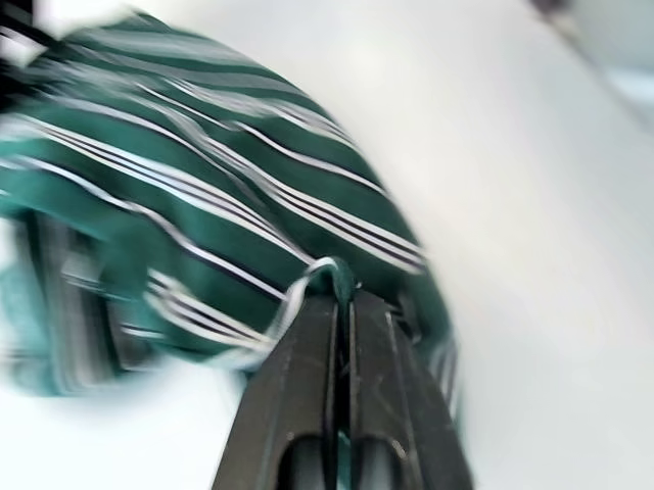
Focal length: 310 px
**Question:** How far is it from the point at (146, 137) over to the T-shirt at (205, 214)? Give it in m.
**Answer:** 0.051 metres.

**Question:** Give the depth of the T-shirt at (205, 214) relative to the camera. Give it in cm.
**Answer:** 10.8 centimetres.

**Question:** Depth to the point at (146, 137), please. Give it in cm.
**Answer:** 12.7 centimetres.

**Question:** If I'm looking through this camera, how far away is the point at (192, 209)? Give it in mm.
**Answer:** 109 millimetres.

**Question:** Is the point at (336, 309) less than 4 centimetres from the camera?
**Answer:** No.

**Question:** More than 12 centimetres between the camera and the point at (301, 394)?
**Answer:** No.

